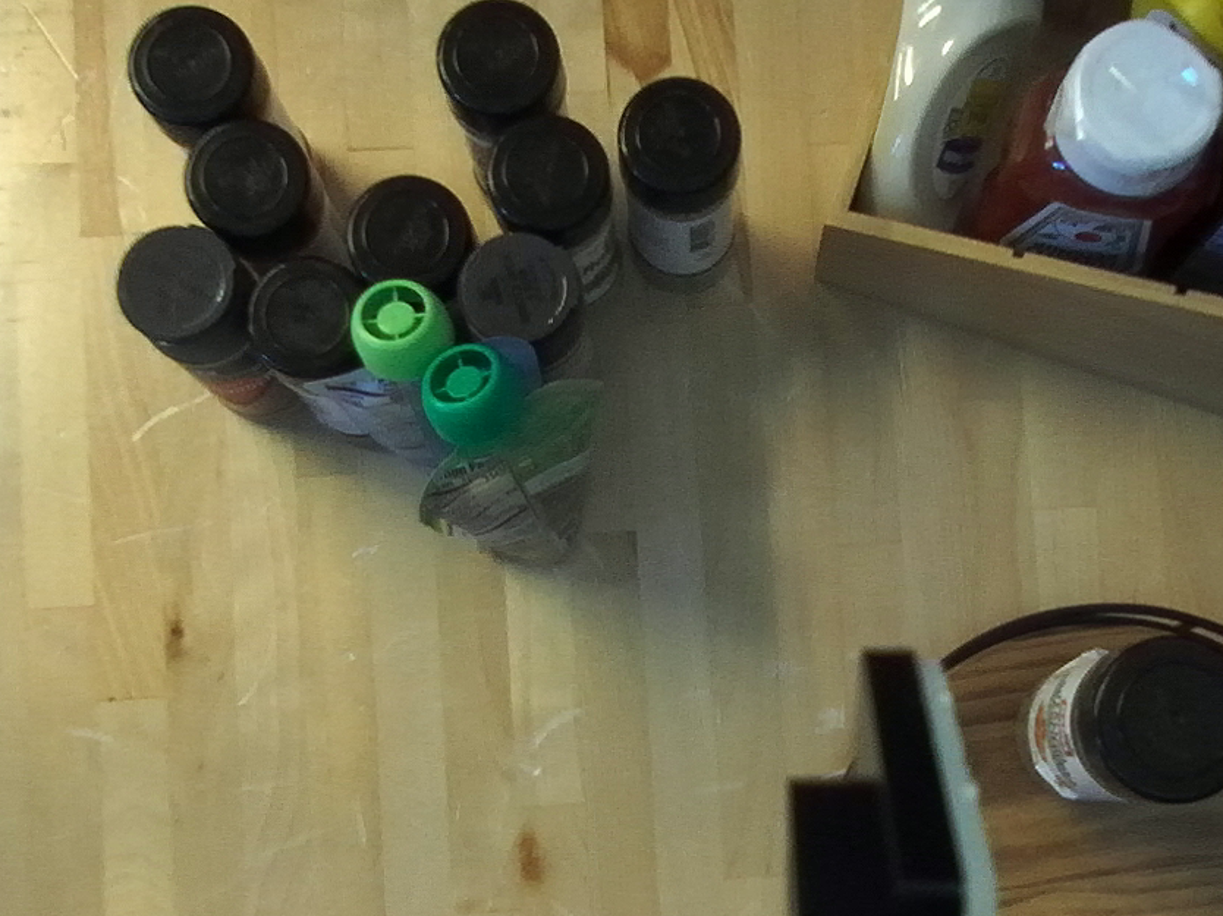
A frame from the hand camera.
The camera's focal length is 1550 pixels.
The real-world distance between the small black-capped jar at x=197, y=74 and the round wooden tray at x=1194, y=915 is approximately 49 centimeters.
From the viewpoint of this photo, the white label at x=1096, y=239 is 58 centimeters away.
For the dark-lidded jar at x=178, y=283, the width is 4 centimeters.
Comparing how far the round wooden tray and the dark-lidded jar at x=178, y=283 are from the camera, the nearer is the dark-lidded jar.
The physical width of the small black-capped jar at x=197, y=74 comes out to 4 centimeters.
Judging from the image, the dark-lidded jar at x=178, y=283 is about 6 centimeters long.
